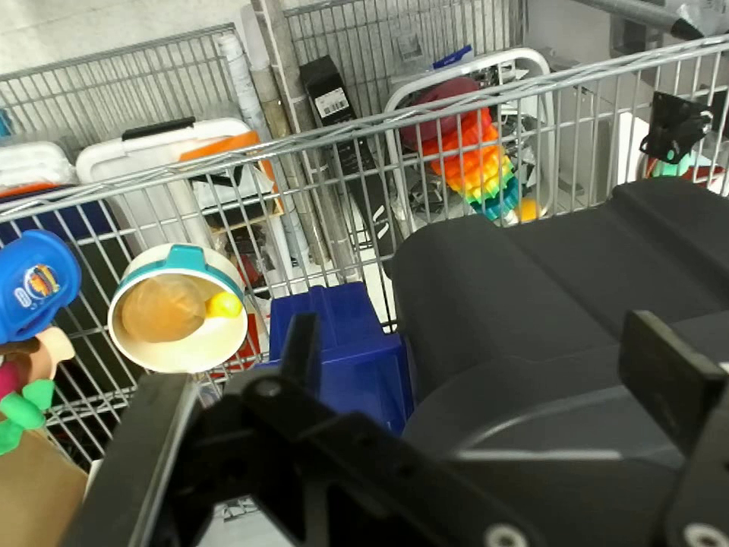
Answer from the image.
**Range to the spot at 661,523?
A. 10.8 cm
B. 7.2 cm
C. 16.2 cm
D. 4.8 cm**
B

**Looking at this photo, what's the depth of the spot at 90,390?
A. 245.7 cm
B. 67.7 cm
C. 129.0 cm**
B

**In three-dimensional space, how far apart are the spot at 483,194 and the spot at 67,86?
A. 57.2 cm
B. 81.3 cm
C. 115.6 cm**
B

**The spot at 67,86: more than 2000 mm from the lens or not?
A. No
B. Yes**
A

